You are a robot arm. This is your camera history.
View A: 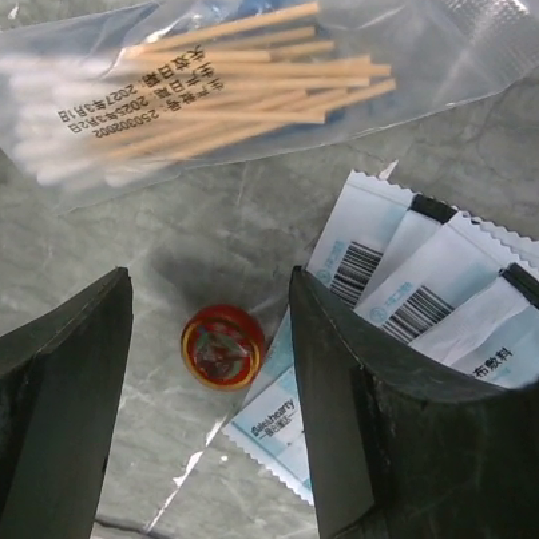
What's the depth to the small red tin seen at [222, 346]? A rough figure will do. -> 16 cm.
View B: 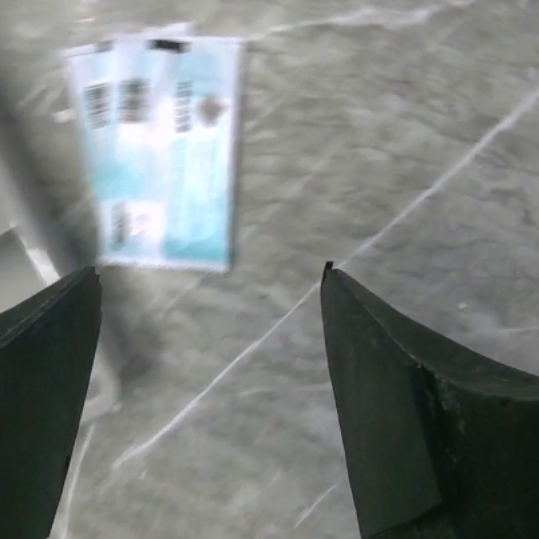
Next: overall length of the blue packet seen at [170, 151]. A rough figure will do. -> 11 cm.
